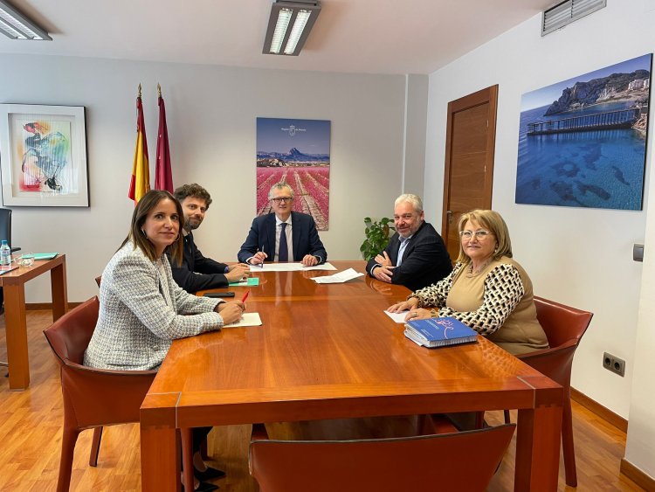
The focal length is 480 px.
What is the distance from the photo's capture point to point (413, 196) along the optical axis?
3.01 m

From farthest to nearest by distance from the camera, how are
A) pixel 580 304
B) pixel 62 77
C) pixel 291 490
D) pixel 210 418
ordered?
pixel 62 77 → pixel 580 304 → pixel 210 418 → pixel 291 490

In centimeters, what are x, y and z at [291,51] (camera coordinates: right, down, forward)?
(-33, -180, 440)

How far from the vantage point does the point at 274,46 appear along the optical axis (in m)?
4.27

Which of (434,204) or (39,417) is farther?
(434,204)

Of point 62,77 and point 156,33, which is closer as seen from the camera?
point 156,33

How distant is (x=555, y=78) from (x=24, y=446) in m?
3.93

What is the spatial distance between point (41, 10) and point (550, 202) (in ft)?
13.0

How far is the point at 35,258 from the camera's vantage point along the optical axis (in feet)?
12.7

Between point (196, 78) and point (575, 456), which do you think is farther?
point (196, 78)

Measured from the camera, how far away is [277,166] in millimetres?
5281

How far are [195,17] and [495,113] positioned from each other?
2529 millimetres

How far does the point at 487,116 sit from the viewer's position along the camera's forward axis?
413cm

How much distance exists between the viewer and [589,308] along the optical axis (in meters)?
2.99

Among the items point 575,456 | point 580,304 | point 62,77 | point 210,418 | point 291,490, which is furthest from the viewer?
point 62,77

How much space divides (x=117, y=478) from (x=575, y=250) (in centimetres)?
293

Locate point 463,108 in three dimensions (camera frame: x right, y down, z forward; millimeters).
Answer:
(1304, -1317, 4574)

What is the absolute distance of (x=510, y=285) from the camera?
1948 millimetres

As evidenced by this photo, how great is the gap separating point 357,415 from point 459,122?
401 centimetres

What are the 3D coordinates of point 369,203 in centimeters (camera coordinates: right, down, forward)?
(49, -50, 555)

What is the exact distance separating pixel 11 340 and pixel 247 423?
272cm

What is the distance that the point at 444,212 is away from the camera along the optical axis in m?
4.99

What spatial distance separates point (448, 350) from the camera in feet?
5.21
